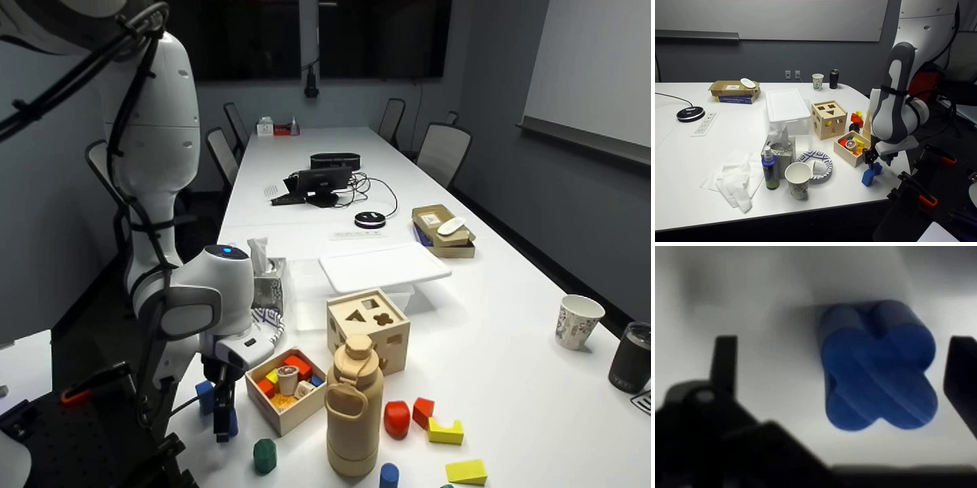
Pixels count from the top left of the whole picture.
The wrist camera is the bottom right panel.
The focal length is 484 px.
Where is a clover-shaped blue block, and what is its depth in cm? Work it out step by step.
Position in the image: (879, 376)
Edges: (822, 367), (931, 364)
Span in the image = √((931 - 822)² + (367 - 364)²) = 109 px
Real span ≈ 3.5 cm
Depth = focal length × real span / span in the image = 484 × 3.5 / 109 = 15.5 cm
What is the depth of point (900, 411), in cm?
16.0
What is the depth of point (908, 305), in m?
0.194
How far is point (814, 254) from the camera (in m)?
0.195
